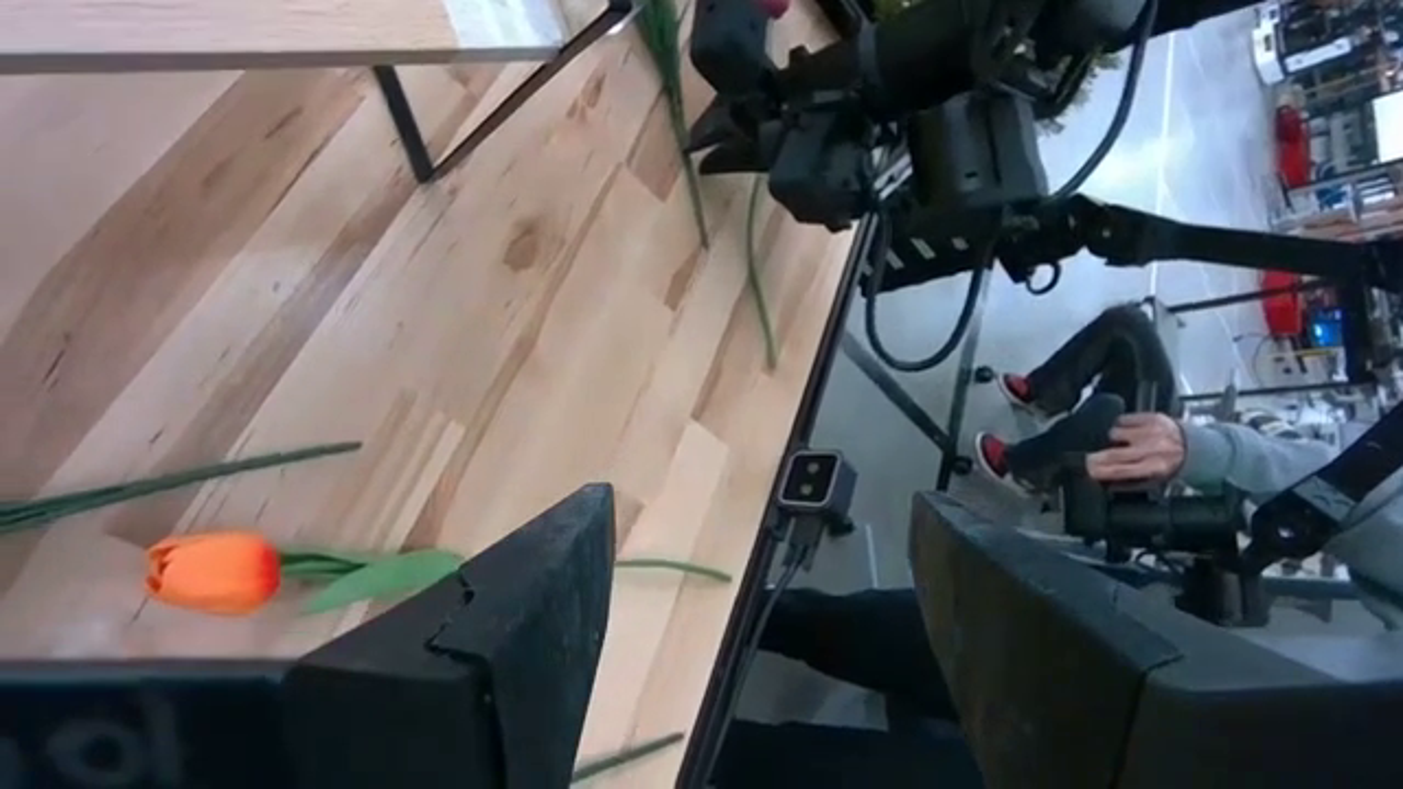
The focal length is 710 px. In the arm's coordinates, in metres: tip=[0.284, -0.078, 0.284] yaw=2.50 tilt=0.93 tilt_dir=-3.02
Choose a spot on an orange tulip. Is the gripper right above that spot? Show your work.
Orange tulip: pixel (211, 573)
Spot straight below the gripper: (281, 558)
Error right in the image ≈ -0.030 m
Error up in the image ≈ -0.007 m
Image right, in the arm's axes = (cos(yaw), sin(yaw)) = (cos(2.50), sin(2.50)) = (-0.801, 0.598)
Image up, in the arm's axes = (-sin(yaw), cos(yaw)) = (-0.598, -0.801)
Move = error right * image right + error up * image up = -0.030 * (-0.801, 0.598) + (-0.007) * (-0.598, -0.801) = (0.028, -0.012) m
Goal = tip + move = (0.284, -0.078) + (0.028, -0.012) = (0.312, -0.090) m
Distance to move = sqrt(0.028^2 + (-0.012)^2) = 0.030 m
Lined up (within 0.02 m)? 0.030 >= 0.02, so no
